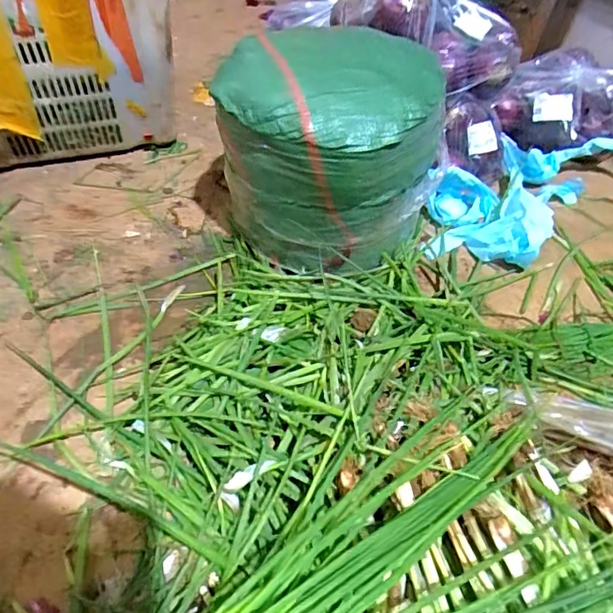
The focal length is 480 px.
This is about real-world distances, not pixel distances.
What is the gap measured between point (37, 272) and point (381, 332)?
48.5cm

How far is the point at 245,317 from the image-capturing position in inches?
23.14

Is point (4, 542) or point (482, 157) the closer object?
point (4, 542)

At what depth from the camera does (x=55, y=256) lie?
2.282 feet

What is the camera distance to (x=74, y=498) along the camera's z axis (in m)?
0.493

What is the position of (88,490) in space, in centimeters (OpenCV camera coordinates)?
(-22.5, 19.0, 49.9)

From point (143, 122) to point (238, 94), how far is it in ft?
1.205

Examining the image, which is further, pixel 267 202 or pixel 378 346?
pixel 267 202

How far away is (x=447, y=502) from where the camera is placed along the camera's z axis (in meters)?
0.422

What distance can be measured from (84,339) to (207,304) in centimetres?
15.9

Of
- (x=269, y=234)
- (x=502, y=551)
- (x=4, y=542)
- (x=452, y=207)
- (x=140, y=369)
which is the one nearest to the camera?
(x=502, y=551)

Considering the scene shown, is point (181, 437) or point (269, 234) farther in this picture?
point (269, 234)

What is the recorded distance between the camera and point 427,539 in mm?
397

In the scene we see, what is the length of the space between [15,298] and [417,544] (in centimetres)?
57.8

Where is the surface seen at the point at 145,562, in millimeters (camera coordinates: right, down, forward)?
(-152, 243, 458)

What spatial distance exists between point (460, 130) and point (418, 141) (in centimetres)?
25.6

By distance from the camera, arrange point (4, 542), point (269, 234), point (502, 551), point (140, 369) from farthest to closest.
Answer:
point (269, 234) > point (140, 369) > point (4, 542) > point (502, 551)

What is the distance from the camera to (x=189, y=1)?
1.020m

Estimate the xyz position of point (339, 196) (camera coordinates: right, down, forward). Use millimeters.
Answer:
(40, -133, 577)

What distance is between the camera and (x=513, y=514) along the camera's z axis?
1.425 feet

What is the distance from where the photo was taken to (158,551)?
448mm

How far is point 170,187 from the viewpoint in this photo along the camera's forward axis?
0.811 m

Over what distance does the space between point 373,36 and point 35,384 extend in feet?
2.139
